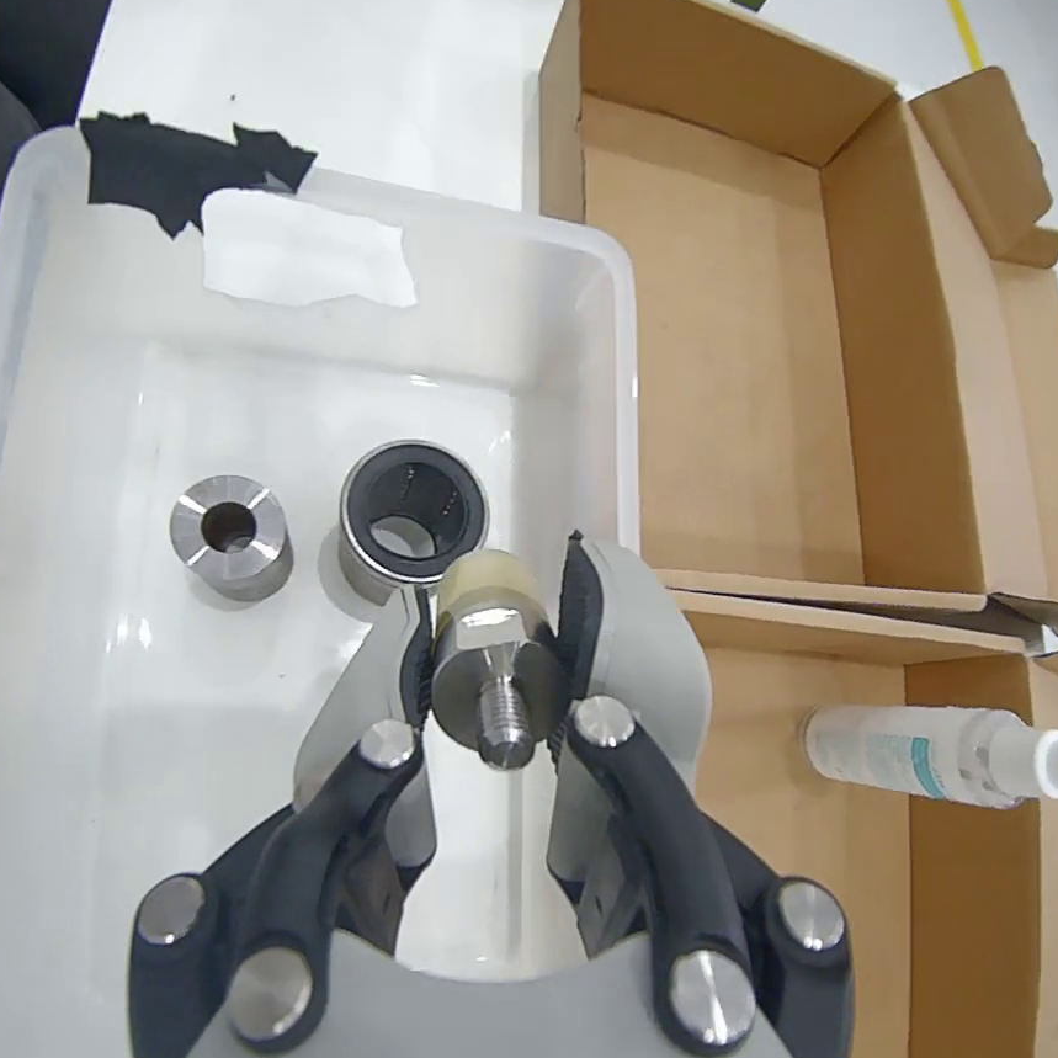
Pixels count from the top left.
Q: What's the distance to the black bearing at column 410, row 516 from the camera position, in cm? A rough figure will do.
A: 24 cm
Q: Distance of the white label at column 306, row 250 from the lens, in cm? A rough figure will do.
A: 21 cm
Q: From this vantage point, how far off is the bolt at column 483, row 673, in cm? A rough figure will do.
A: 11 cm
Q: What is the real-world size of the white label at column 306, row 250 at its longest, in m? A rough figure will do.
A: 0.07 m
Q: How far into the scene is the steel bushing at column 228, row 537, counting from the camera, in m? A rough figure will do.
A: 0.22 m
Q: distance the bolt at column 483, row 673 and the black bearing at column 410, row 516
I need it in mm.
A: 144 mm
